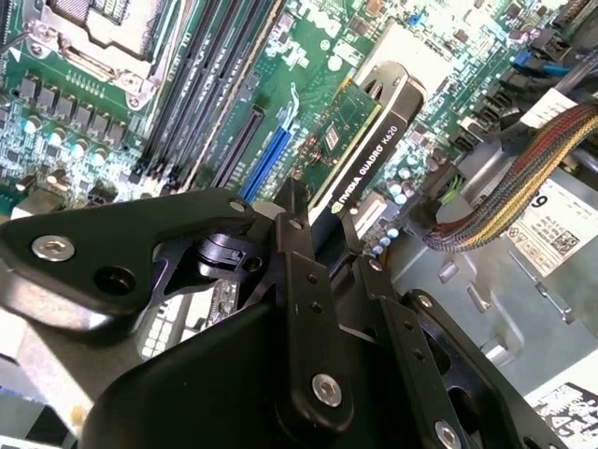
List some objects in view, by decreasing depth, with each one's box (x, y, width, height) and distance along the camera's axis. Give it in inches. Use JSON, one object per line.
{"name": "blue expansion slot", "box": [239, 126, 53, 76], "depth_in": 9.8}
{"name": "black memory slot", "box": [178, 0, 90, 182], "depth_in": 9.4}
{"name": "black memory slot", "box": [210, 106, 53, 82], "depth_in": 9.3}
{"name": "black memory slot", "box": [164, 1, 79, 159], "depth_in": 9.2}
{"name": "black memory slot", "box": [142, 2, 77, 160], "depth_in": 9.0}
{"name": "green motherboard", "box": [0, 0, 562, 208], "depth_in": 8.7}
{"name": "multicolored cable bundle", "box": [412, 104, 186, 149], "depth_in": 6.8}

